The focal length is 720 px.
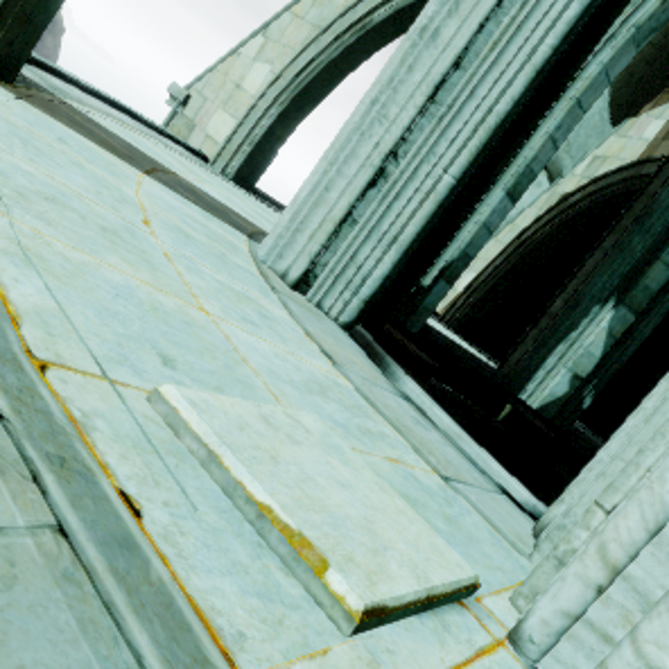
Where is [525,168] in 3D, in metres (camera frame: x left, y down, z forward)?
(-2.16, -1.87, 8.43)

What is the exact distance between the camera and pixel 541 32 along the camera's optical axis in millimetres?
4826

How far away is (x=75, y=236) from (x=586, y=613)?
2.20 metres

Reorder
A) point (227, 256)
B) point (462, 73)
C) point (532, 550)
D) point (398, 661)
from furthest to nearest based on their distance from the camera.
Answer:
point (462, 73) → point (227, 256) → point (532, 550) → point (398, 661)

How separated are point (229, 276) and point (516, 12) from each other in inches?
103

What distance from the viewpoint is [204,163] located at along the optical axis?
33.7 ft

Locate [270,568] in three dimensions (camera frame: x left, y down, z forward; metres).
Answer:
(0.14, 0.50, 1.52)

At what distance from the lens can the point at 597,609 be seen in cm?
196

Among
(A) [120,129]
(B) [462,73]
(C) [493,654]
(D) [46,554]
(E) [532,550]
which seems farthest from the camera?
(A) [120,129]

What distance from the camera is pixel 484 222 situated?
8.55 m

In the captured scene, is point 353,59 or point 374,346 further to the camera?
point 353,59

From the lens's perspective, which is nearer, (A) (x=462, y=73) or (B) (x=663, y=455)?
(B) (x=663, y=455)

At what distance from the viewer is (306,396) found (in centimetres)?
292

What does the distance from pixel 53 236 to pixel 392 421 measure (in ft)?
5.86

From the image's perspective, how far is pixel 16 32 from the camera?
4.65m

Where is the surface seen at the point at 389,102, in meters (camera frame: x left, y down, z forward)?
(-0.38, -1.60, 5.14)

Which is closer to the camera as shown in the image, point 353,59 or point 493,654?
point 493,654

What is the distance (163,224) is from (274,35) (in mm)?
7374

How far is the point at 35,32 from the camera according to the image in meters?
4.93

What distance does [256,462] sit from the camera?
178 centimetres

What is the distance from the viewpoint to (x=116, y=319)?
2.26 metres

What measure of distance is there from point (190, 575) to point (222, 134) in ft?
33.0

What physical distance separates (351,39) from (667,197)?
490 cm
